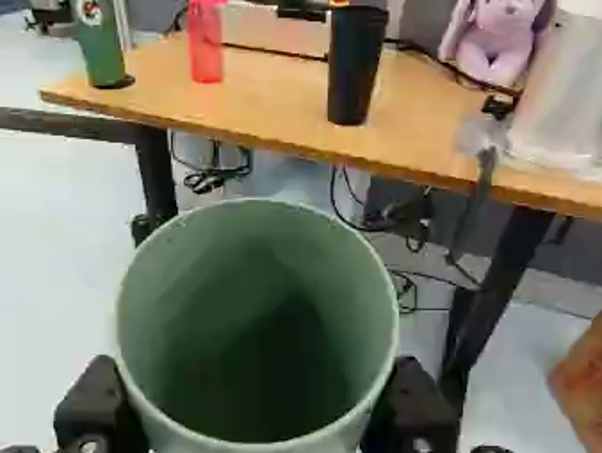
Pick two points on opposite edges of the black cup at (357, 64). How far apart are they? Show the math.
Real size ≈ 6.8 cm
Edges: (331, 63), (377, 66)
Size in pixels = sqrt((377 - 331)^2 + (66 - 63)^2) = 46 px
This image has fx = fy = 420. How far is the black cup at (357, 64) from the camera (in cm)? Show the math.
Distance = focal length * real size / size in pixels = 420 * 6.8 / 46 = 62.1 cm
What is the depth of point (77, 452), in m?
0.117
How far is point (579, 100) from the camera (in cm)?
51.4
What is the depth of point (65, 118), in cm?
222.9
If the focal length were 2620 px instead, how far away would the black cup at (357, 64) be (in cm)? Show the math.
Distance = focal length * real size / size in pixels = 2620 * 6.8 / 46 = 387.3 cm
